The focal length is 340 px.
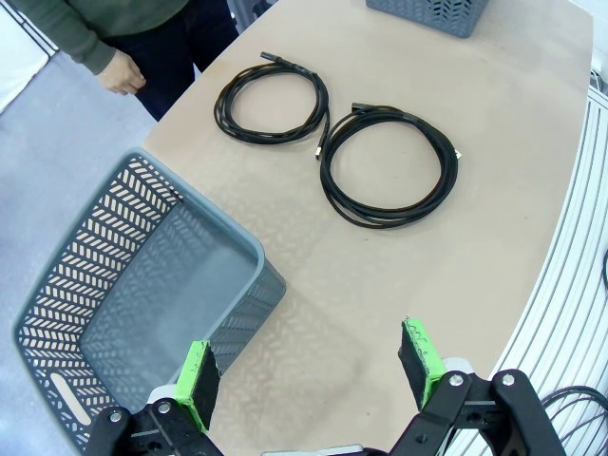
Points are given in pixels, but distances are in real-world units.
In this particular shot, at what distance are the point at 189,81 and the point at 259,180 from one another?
0.58m

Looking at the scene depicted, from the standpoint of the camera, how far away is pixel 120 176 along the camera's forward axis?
0.36 metres

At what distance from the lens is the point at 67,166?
165.7 centimetres

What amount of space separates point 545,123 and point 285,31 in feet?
1.49

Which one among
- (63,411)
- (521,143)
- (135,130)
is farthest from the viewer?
(135,130)

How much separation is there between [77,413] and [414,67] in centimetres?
65.5

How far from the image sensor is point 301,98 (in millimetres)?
481

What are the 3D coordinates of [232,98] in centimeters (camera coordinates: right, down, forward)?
(-11.1, -21.0, 50.1)

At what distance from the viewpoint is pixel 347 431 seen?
33.6cm

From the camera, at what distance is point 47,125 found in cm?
184.6

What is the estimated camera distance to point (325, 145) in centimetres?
43.2

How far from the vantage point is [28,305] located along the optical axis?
0.32 meters

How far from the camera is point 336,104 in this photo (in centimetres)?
46.6

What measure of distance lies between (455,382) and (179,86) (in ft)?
3.04

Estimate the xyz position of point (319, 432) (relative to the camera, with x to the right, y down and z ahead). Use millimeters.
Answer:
(18, 223, 341)

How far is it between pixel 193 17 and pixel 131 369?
78.4cm

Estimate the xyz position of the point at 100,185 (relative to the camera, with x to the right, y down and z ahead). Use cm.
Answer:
(-23.4, -5.4, 34.6)

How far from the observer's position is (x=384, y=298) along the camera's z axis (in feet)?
1.23

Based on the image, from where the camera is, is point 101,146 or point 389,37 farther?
point 101,146

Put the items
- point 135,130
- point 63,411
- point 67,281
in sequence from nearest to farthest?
point 63,411
point 67,281
point 135,130

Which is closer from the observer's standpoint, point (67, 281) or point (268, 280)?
point (268, 280)

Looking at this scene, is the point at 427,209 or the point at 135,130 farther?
the point at 135,130

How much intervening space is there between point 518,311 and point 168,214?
471 mm
